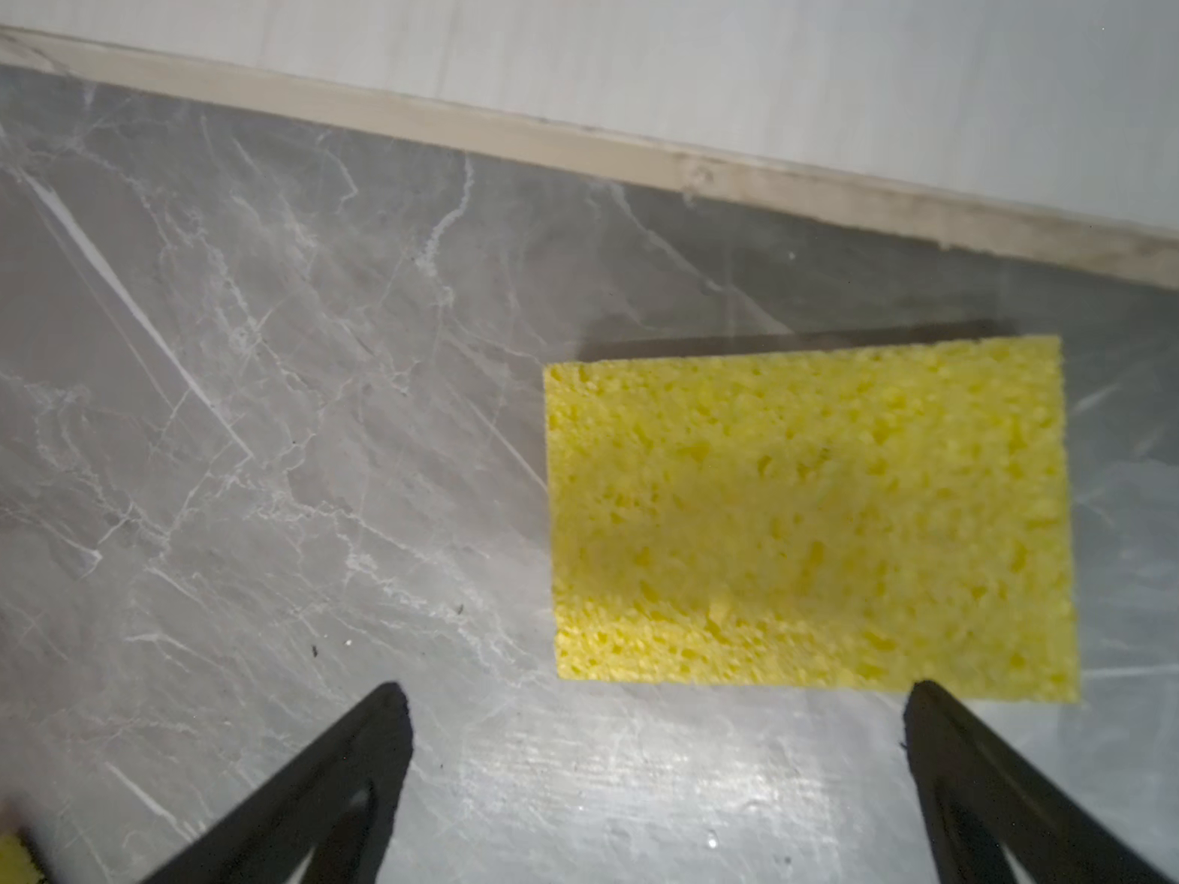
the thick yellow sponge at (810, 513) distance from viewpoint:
12.4 cm.
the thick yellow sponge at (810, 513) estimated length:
12.2 cm.
